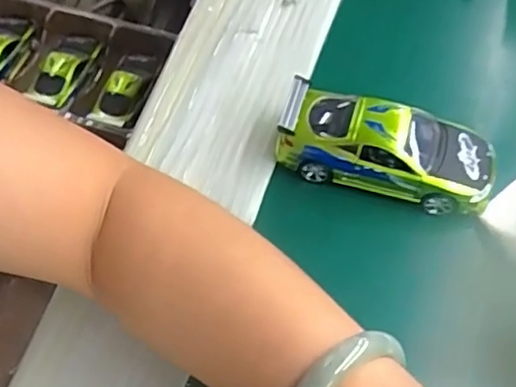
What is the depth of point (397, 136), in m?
0.347
